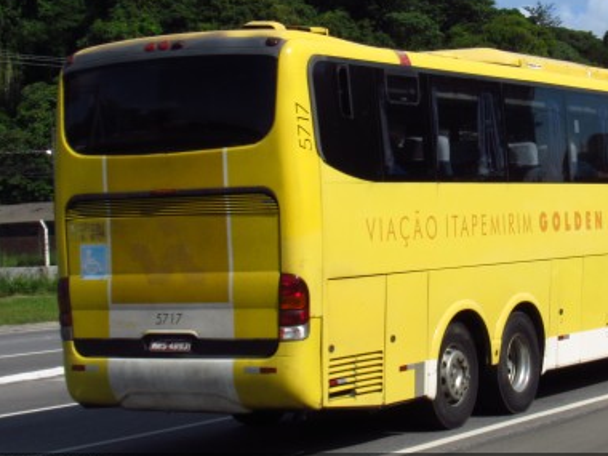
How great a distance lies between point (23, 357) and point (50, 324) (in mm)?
11214

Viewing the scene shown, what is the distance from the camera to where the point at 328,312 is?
32.1 ft

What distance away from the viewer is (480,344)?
39.6 ft

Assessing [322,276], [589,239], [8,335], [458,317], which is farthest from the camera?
[8,335]

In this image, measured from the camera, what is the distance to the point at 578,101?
1384cm

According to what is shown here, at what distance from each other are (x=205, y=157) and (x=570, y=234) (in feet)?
16.8

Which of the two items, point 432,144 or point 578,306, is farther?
point 578,306

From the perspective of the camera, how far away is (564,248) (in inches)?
527

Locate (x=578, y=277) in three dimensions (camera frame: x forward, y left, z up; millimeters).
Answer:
(13673, -3034, -550)

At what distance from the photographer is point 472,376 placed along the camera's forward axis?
11735 millimetres

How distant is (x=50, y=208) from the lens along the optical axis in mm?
74168

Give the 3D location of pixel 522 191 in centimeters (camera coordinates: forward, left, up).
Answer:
(1267, -223, 38)

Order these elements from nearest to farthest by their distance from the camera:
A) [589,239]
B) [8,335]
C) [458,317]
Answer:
[458,317], [589,239], [8,335]

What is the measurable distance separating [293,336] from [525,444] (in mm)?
2500

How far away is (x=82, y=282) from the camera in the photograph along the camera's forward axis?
34.4 ft

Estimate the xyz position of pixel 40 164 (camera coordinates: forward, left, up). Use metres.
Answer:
(78.43, 16.26, 3.97)

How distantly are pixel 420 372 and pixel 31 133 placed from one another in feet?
230

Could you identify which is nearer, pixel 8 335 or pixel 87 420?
pixel 87 420

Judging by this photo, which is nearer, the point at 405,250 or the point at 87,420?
the point at 405,250

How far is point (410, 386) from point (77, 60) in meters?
3.99

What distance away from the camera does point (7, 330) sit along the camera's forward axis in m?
30.5

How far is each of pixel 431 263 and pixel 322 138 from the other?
5.98 ft

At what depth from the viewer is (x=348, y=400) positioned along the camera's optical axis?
10.0 meters
